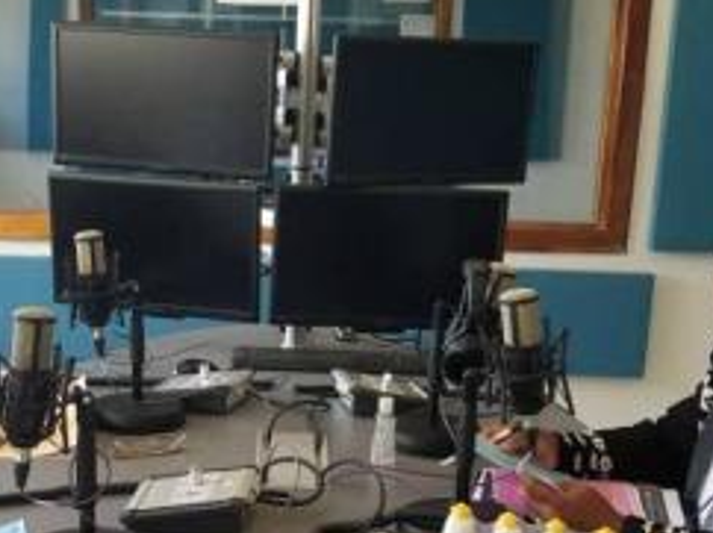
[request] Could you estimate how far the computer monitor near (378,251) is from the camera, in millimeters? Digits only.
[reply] 3525
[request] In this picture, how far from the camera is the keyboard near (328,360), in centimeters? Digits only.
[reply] 373.9
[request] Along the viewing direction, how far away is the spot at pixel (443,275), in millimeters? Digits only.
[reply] 3534
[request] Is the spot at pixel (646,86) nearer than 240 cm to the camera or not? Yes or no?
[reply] no
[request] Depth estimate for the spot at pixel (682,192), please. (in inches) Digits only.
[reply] 200.3
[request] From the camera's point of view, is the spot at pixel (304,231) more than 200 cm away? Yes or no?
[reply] yes
